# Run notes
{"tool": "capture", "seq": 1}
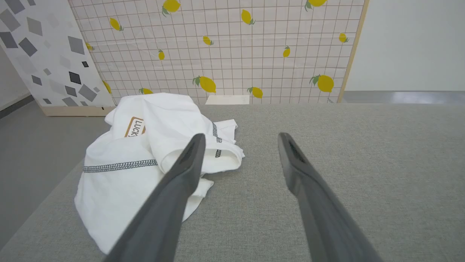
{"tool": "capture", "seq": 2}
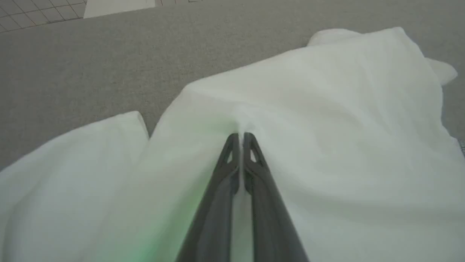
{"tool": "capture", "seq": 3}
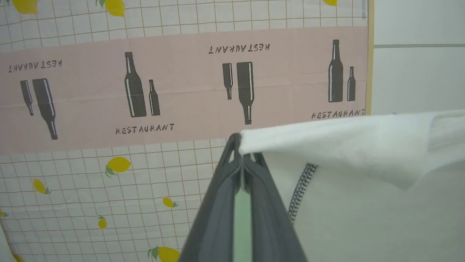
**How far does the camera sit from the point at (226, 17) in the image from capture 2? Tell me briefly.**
Maybe 22.9cm.

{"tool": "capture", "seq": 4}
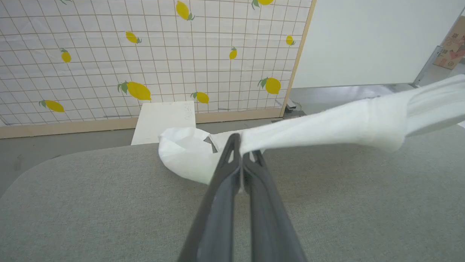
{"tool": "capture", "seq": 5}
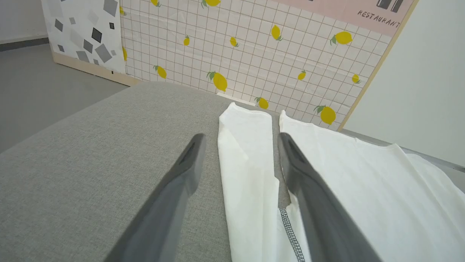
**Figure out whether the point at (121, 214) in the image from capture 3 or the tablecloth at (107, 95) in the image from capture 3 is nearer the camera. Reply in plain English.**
Should be the tablecloth at (107, 95) in the image from capture 3.

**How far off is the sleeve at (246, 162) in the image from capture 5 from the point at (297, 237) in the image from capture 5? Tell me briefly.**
Roughly 12.0cm in a straight line.

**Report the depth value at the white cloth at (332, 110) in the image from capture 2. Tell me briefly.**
17.4cm.

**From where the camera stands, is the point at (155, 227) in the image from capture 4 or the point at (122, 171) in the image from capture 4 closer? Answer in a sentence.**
The point at (155, 227) in the image from capture 4 is closest.

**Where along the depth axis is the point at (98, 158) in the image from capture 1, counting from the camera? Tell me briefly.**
About 22.2cm.

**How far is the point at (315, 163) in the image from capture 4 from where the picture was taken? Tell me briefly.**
Depth: 33.3cm.

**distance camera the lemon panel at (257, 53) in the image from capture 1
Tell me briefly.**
Around 83.5cm.

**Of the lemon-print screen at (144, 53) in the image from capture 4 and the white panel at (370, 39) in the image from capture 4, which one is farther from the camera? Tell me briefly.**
Probably the white panel.

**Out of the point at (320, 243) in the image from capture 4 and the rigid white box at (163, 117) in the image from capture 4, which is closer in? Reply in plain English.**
Should be the point at (320, 243) in the image from capture 4.

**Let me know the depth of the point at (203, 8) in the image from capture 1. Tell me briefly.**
About 74.2cm from the camera.

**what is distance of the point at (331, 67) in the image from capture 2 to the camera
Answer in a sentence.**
It's 19.1cm away.

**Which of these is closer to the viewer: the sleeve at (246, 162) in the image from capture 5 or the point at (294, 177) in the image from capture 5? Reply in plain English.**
Should be the point at (294, 177) in the image from capture 5.

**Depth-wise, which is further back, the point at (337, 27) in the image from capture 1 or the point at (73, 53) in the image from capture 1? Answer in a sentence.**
The point at (73, 53) in the image from capture 1 is deeper.

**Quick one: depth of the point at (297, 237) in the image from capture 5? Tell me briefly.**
Approximately 21.3cm.

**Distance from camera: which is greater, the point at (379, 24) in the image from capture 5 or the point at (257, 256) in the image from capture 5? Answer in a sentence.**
I think the point at (379, 24) in the image from capture 5.

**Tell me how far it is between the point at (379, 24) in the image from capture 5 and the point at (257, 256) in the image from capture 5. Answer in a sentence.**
My estimate is 94.1cm.

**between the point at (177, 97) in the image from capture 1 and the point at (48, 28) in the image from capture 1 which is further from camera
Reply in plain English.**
Looks like the point at (48, 28) in the image from capture 1.

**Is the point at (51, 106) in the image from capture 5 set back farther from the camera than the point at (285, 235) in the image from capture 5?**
Yes.

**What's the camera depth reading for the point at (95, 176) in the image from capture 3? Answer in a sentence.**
It's about 57.3cm away.

